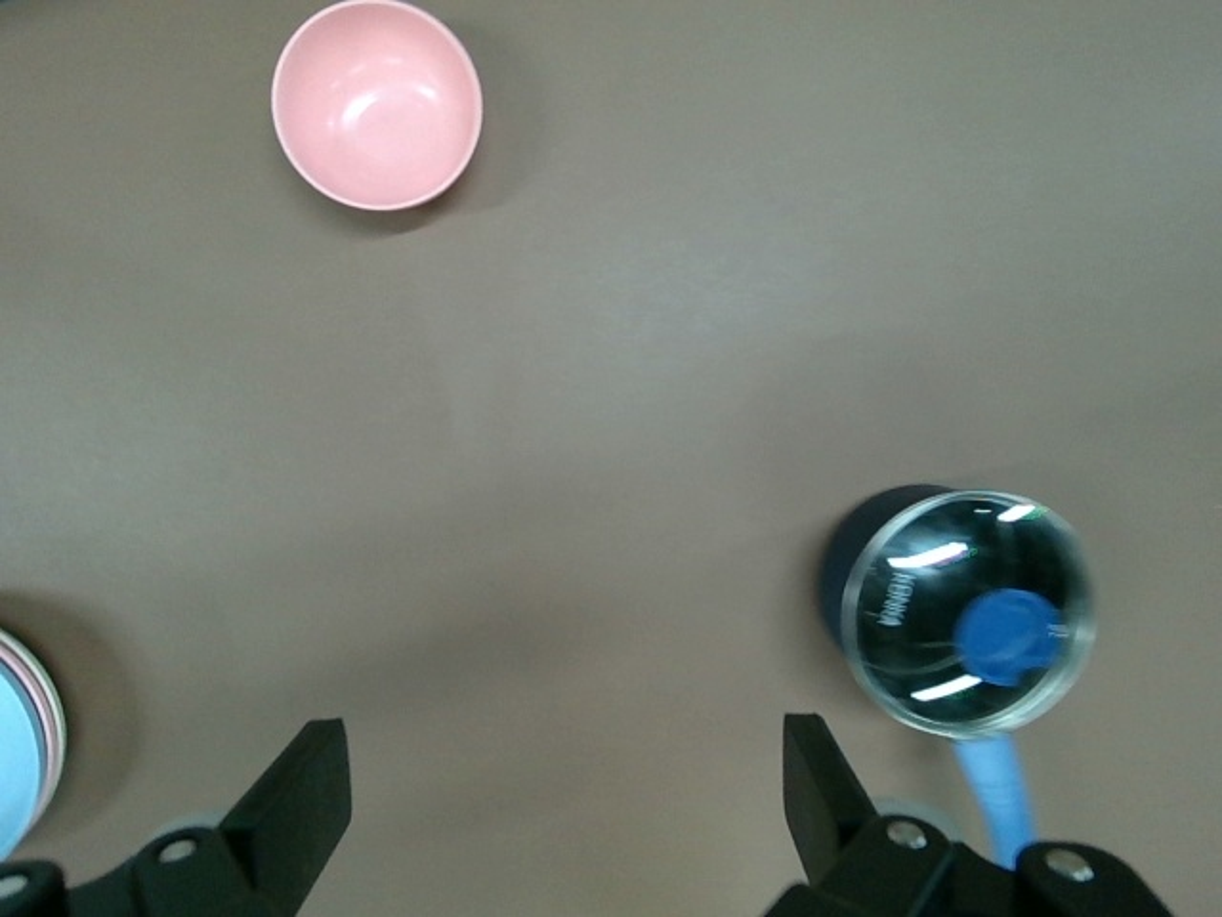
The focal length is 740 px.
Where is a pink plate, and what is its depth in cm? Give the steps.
Location: (375, 86)
Edge pixels: (272, 105), (482, 105)
Apparent size = 482 - 272 = 210 px
Physical size ≈ 13.4 cm
Depth = focal length · physical size / apparent size = 740 · 13.4 / 210 = 47.2 cm
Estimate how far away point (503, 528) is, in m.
0.560
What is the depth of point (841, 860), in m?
0.102
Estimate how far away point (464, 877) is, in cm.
58.7
